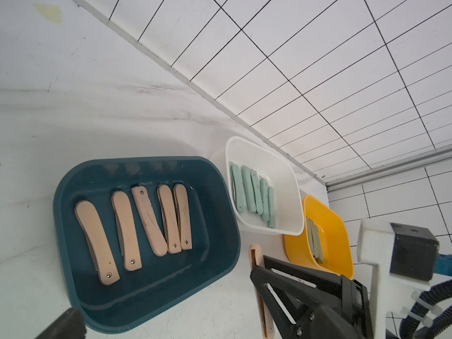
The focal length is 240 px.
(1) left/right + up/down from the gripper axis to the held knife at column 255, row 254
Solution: It's 70 mm right and 99 mm down.
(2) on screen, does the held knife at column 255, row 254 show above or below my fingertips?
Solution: The held knife at column 255, row 254 appears above the fingertips in the 2D image.
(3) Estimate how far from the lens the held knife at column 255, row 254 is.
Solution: I'd say 266 mm.
